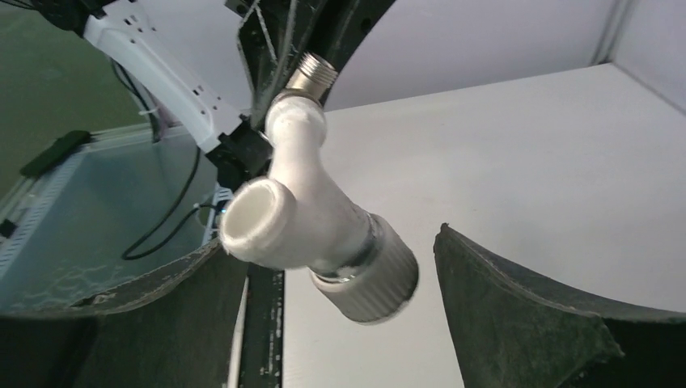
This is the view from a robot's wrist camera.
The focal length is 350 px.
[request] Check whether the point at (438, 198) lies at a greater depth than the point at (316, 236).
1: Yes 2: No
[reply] 1: Yes
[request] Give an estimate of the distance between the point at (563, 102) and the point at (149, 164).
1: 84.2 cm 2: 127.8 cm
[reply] 1: 84.2 cm
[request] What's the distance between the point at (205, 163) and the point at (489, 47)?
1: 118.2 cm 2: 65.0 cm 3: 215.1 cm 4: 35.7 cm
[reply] 2: 65.0 cm
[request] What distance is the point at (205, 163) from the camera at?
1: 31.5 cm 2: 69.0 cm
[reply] 2: 69.0 cm
